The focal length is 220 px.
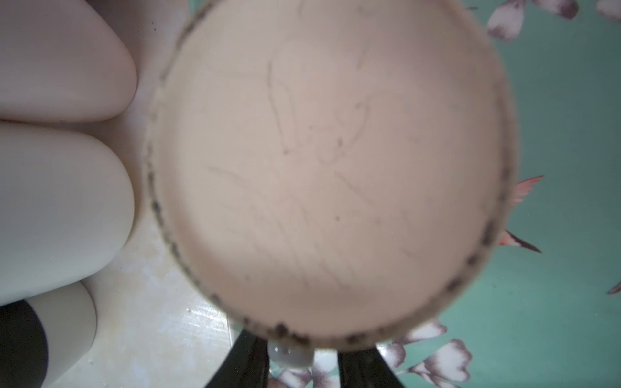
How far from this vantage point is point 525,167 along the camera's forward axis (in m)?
0.119

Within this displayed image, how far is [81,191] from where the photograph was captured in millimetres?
119

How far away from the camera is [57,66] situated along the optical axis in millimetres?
104

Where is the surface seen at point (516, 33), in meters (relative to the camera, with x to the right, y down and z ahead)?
(0.117, -0.077, 0.119)

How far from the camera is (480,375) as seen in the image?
0.125 meters

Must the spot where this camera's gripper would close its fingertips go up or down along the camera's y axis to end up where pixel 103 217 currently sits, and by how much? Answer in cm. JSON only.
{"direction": "up", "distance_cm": 3.2}

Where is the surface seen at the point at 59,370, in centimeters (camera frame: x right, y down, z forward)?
(-15.6, 11.3, 14.0)

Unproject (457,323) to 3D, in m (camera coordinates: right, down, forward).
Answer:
(0.090, 0.076, 0.126)

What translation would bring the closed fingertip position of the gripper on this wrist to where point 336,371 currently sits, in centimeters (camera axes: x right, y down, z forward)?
(2.3, 5.9, 4.1)

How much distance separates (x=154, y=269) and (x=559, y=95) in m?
0.265

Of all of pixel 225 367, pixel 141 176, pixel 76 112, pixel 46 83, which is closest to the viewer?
pixel 225 367

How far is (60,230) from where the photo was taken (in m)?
0.110

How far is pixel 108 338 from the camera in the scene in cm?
15.9

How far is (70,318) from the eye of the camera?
0.470ft

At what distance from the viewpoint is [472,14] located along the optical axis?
121mm

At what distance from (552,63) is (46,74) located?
0.836 feet

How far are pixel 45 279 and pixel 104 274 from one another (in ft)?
0.152

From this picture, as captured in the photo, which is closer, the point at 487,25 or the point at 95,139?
the point at 487,25

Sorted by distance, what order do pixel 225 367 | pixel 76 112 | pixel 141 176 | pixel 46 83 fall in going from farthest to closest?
1. pixel 141 176
2. pixel 76 112
3. pixel 46 83
4. pixel 225 367

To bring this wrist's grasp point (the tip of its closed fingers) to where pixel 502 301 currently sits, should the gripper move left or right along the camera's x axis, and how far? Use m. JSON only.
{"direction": "right", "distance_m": 0.114}

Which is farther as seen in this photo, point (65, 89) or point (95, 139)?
point (95, 139)

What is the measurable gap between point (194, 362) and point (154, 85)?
18.3cm

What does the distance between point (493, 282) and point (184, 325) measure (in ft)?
0.643

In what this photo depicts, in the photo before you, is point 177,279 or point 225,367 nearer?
point 225,367

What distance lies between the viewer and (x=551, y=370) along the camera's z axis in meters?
0.120

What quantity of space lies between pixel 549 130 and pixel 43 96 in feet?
0.854

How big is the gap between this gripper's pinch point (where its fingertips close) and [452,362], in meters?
0.105
